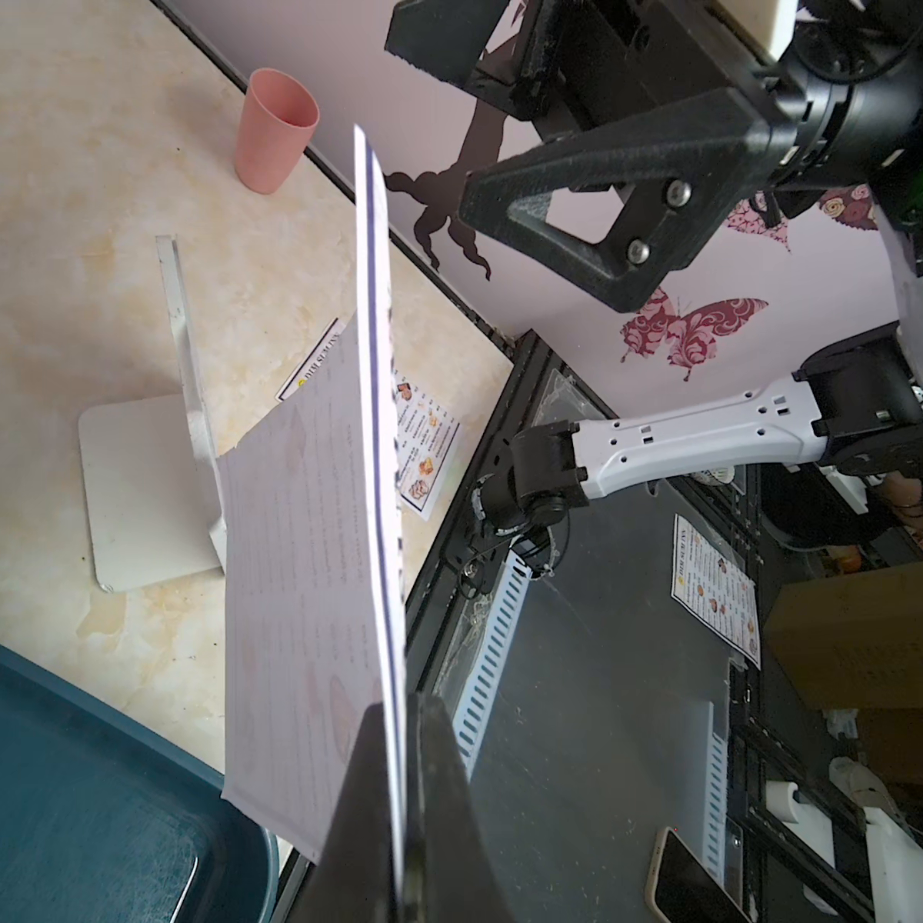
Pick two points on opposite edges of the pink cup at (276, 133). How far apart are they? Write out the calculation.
Actual span ≈ 7.6 cm
Edge pixels: (239, 125), (308, 140)
Span in the image = √((308 − 239)² + (140 − 125)²) = 71 px
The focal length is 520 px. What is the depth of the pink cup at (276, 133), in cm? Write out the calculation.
Distance = focal length × actual span ÷ span in the image = 520 × 7.6 ÷ 71 = 55.7 cm
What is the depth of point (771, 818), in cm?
69.8
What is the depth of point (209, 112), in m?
0.64
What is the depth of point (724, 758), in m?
0.69
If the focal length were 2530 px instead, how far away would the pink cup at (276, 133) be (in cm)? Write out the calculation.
Distance = focal length × actual span ÷ span in the image = 2530 × 7.6 ÷ 71 = 270.8 cm
